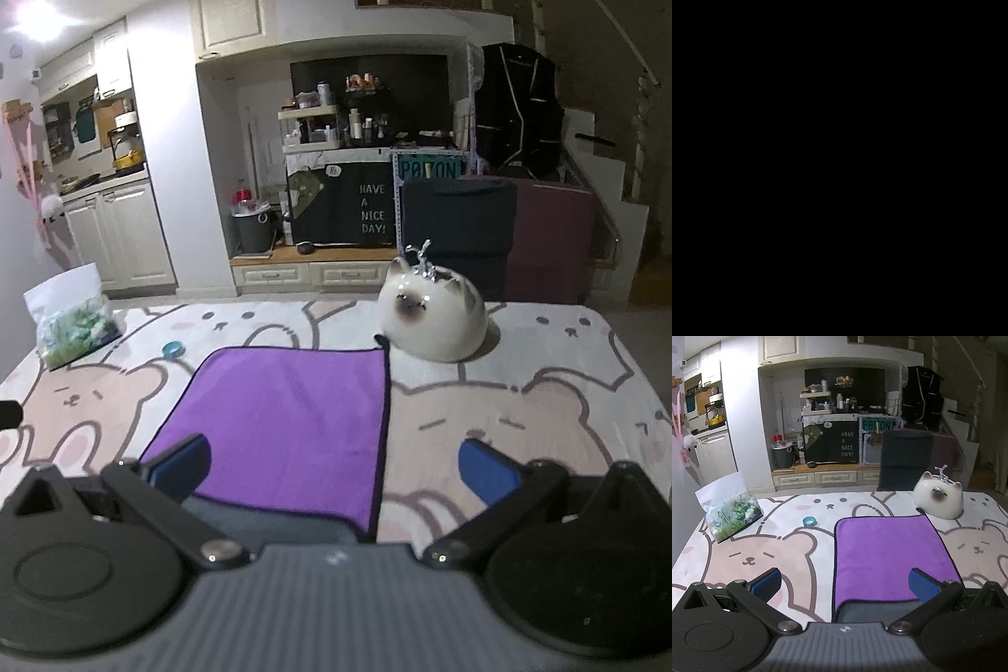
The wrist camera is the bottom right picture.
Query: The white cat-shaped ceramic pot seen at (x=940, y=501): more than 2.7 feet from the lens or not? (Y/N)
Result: N
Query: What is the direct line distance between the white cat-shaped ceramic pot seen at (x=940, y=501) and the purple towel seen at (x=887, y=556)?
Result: ~0.8 feet
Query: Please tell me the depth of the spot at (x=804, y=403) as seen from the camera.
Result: ~6.2 feet
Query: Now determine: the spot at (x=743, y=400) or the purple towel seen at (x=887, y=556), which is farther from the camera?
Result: The spot at (x=743, y=400)
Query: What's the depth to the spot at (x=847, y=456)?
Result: ~7.0 feet
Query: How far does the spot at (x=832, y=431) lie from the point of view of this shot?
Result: ~6.5 feet
